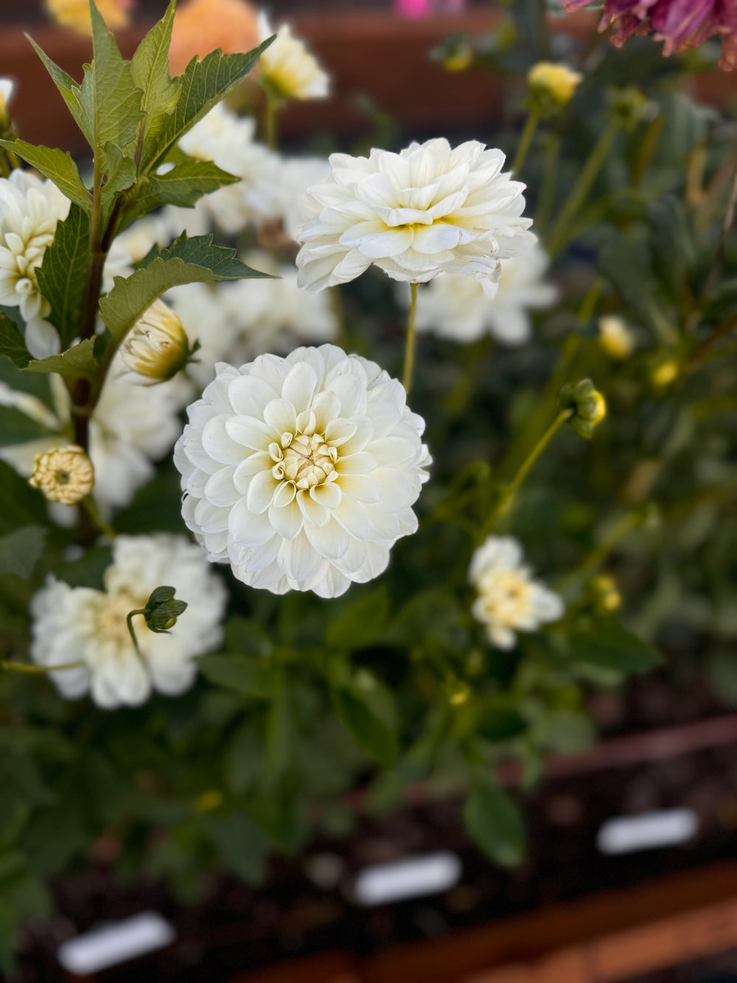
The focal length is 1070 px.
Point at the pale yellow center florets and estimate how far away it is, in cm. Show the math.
Location: (304, 460)
Endpoints: (270, 454), (334, 465)
Size in pixels = sqrt((334 - 270)^2 + (465 - 454)^2) = 65 px
Real size: about 2.5 cm
Depth = focal length * real size / size in pixels = 1070 * 2.5 / 65 = 41.2 cm
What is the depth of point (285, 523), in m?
0.391
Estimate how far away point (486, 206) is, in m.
0.391
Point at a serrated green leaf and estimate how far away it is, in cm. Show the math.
Location: (167, 277)
Endpoints: (100, 313), (234, 250)
Size in pixels = sqrt((234 - 100)^2 + (313 - 250)^2) = 148 px
Real size: about 5.3 cm
Depth = focal length * real size / size in pixels = 1070 * 5.3 / 148 = 38.3 cm
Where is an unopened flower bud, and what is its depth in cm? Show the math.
Location: (155, 345)
Endpoints: (146, 384), (165, 304)
Size in pixels = sqrt((165 - 146)^2 + (384 - 304)^2) = 82 px
Real size: about 3.3 cm
Depth = focal length * real size / size in pixels = 1070 * 3.3 / 82 = 43.1 cm
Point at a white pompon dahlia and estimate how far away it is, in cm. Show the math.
Location: (302, 469)
Endpoints: (200, 540), (404, 400)
Size in pixels = sqrt((404 - 200)^2 + (540 - 400)^2) = 247 px
Real size: about 9.1 cm
Depth = focal length * real size / size in pixels = 1070 * 9.1 / 247 = 39.4 cm
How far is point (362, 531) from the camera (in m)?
0.388
